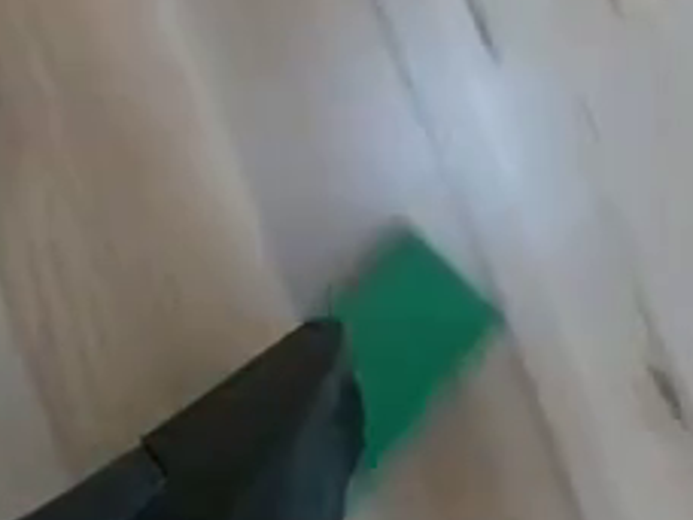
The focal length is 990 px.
From where the picture was taken, point (524,65) is about 17.9 centimetres away.
From where the picture was taken, point (670,95) is about 18.1 centimetres away.
From where the picture was taken, the green bar @ (411,339) is about 16.1 centimetres away.
From where the picture was taken, point (615,372) is about 17.8 centimetres away.
From where the picture was taken, point (278,302) is about 17.3 centimetres away.
